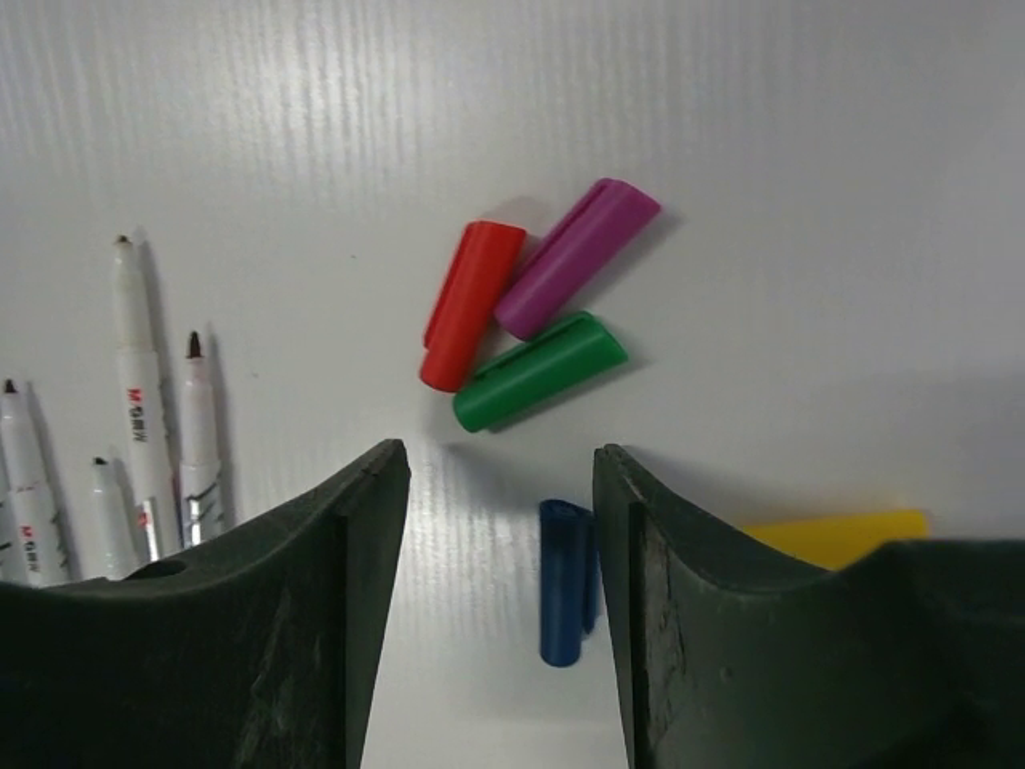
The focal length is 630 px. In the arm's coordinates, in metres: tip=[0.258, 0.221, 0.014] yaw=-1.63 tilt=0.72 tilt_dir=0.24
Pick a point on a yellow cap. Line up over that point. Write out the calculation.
Yellow cap: at (833, 534)
Spot straight below the gripper: (518, 443)
Error right in the picture ≈ 0.072 m
Error up in the picture ≈ -0.013 m
Picture right, in the arm's axes = (cos(yaw), sin(yaw)) = (cos(-1.63), sin(-1.63)) = (-0.059, -0.998)
Picture up, in the arm's axes = (-sin(yaw), cos(yaw)) = (0.998, -0.059)
Move = error right × picture right + error up × picture up = 0.072 × (-0.059, -0.998) + (-0.013) × (0.998, -0.059) = (-0.017, -0.071) m
New position = tip + move = (0.258, 0.221) + (-0.017, -0.071) = (0.241, 0.150) m
Length of the move = √((-0.017)² + (-0.071)²) = 0.073 m
Lined up before the move (within 0.02 m)? 0.073 ≥ 0.02, so no
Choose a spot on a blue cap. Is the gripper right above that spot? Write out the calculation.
Blue cap: at (561, 580)
Spot straight below the gripper: (518, 443)
Error right in the picture ≈ 0.013 m
Error up in the picture ≈ -0.033 m
Picture right, in the arm's axes = (cos(yaw), sin(yaw)) = (cos(-1.63), sin(-1.63)) = (-0.059, -0.998)
Picture up, in the arm's axes = (-sin(yaw), cos(yaw)) = (0.998, -0.059)
Move = error right × picture right + error up × picture up = 0.013 × (-0.059, -0.998) + (-0.033) × (0.998, -0.059) = (-0.034, -0.011) m
New position = tip + move = (0.258, 0.221) + (-0.034, -0.011) = (0.224, 0.210) m
Length of the move = √((-0.034)² + (-0.011)²) = 0.036 m
Lined up (within 0.02 m)? 0.036 ≥ 0.02, so no
